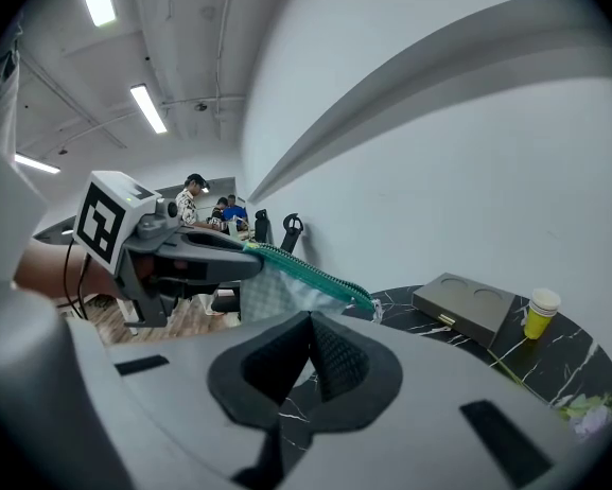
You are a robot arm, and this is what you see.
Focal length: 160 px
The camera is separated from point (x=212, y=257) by 0.140 meters.
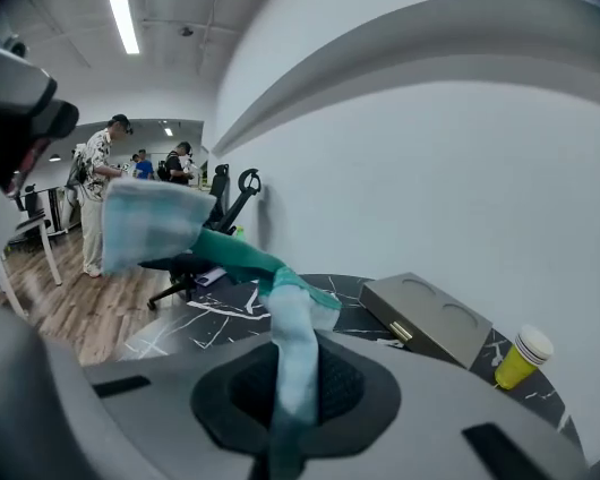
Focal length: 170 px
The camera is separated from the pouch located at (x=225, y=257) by 0.097 meters.
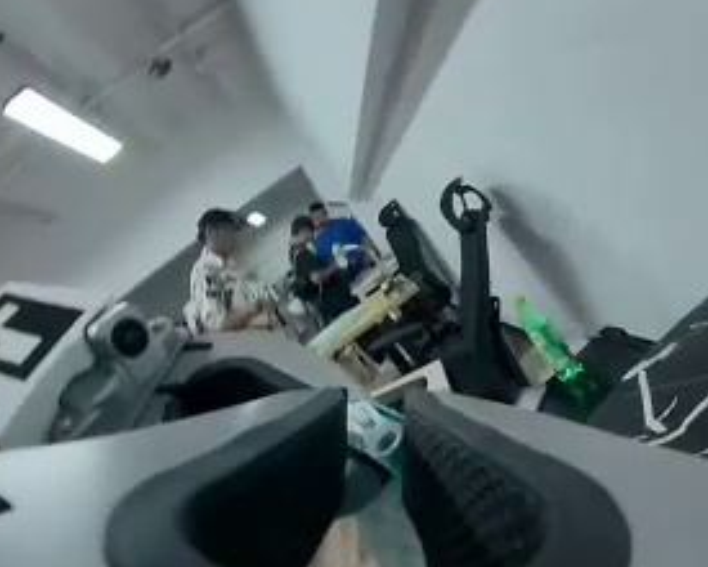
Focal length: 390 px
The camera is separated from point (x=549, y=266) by 1.326 meters.
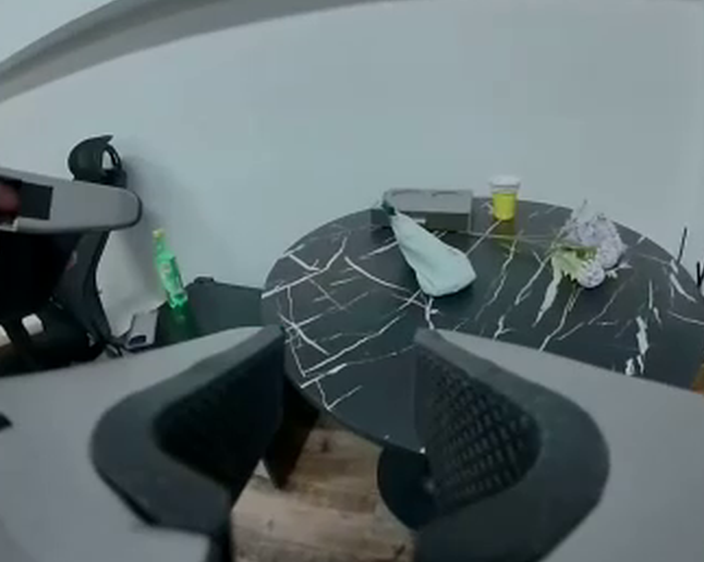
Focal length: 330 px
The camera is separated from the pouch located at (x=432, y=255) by 0.540 meters.
